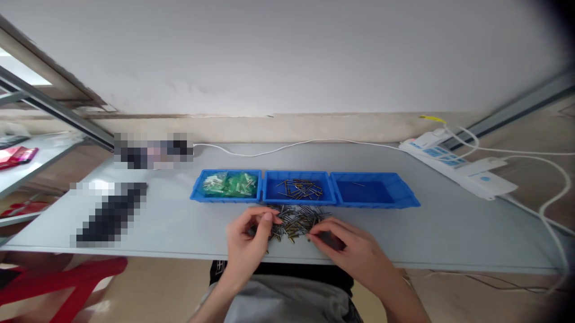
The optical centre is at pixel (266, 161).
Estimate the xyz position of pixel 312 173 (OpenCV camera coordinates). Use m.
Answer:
(0.109, 0.039, 0.333)

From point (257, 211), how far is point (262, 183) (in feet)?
0.303

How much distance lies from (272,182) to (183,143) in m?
0.310

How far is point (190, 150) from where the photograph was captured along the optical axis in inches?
17.28

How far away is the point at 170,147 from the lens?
0.407 m

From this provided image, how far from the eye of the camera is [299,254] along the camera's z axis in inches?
9.89

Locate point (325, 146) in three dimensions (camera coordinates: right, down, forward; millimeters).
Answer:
(194, -65, 463)

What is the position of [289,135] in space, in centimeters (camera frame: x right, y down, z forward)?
(7.4, -10.7, 44.4)

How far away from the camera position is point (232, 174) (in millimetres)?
337

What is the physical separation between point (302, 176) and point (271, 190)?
0.091m

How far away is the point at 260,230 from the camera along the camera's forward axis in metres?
0.211

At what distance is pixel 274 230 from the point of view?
0.277 meters

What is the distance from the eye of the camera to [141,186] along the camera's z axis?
1.187 ft

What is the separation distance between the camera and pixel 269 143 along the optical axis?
0.477 meters

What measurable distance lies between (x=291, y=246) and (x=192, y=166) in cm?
37.8

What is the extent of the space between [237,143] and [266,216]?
0.329 m

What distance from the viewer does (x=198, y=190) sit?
0.315 m

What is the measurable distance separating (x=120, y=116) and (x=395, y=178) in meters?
0.749
